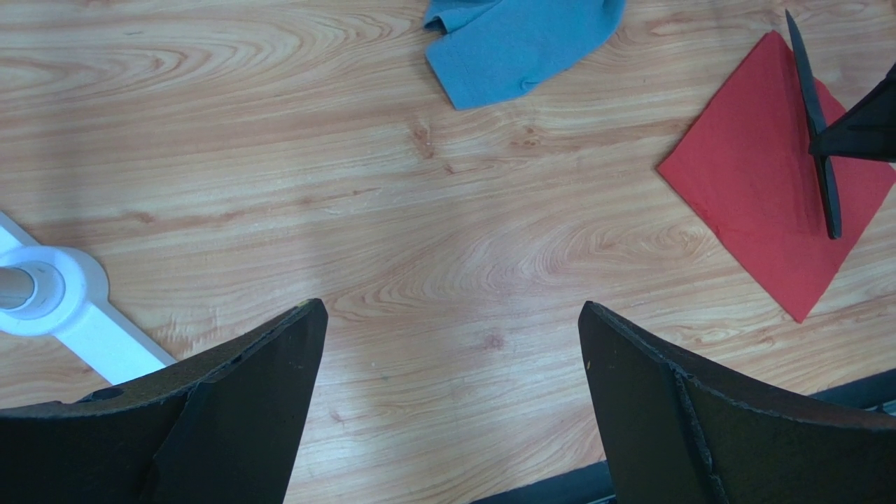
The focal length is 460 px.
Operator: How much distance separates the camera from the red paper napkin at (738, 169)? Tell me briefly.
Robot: Estimated at 41.5 centimeters.
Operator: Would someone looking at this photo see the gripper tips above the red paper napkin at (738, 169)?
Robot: No.
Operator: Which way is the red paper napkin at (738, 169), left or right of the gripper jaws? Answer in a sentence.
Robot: The answer is right.
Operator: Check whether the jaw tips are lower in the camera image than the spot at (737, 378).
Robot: No.
